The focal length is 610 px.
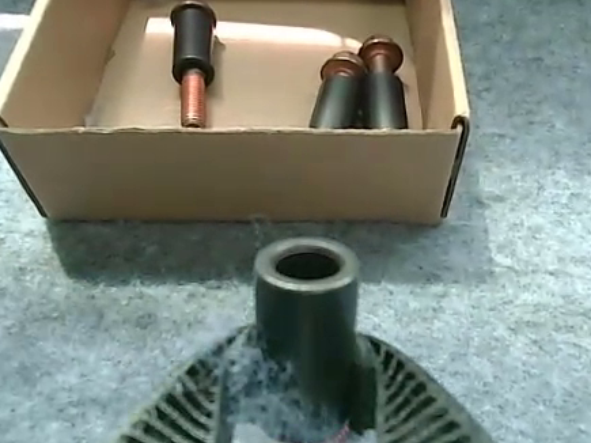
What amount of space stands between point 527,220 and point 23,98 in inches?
7.22

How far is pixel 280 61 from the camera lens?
287 mm

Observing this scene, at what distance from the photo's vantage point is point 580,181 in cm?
23.9

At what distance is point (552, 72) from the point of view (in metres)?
0.28

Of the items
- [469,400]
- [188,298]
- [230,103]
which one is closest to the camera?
[469,400]

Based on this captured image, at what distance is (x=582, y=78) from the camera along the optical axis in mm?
275

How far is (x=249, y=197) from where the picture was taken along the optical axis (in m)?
0.22

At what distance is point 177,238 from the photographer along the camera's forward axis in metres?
0.23

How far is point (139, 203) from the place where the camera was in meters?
0.22

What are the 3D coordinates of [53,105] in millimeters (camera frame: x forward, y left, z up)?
(233, 88, 43)

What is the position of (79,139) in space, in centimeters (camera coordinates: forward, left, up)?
(19.7, 6.7, 2.6)

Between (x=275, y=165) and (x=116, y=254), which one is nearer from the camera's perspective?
(x=275, y=165)

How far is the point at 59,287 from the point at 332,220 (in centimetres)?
9.8

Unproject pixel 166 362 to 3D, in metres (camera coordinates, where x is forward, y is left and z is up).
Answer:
(0.200, 0.041, -0.045)

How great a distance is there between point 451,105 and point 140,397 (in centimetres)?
13.5

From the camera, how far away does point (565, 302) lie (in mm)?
207

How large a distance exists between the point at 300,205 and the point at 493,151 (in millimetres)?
88

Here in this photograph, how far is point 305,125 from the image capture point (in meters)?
0.26

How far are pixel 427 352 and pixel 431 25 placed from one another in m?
0.13

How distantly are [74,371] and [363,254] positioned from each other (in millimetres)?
103

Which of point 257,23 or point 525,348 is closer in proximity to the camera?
point 525,348

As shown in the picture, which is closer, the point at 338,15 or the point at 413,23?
the point at 413,23

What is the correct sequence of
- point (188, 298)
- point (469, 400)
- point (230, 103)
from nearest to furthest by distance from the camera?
1. point (469, 400)
2. point (188, 298)
3. point (230, 103)
